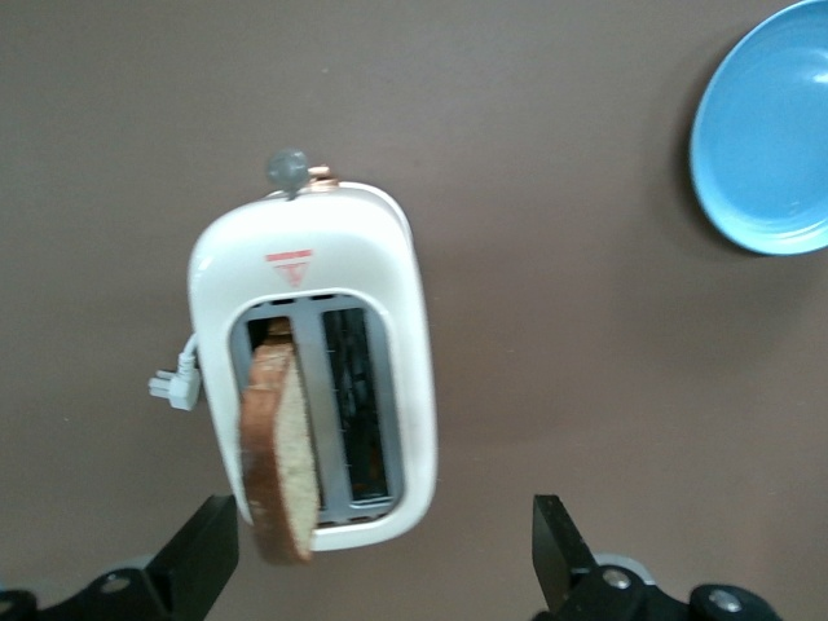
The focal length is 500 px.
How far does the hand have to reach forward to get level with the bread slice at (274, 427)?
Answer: 6.2 centimetres
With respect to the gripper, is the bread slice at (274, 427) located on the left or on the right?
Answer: Left
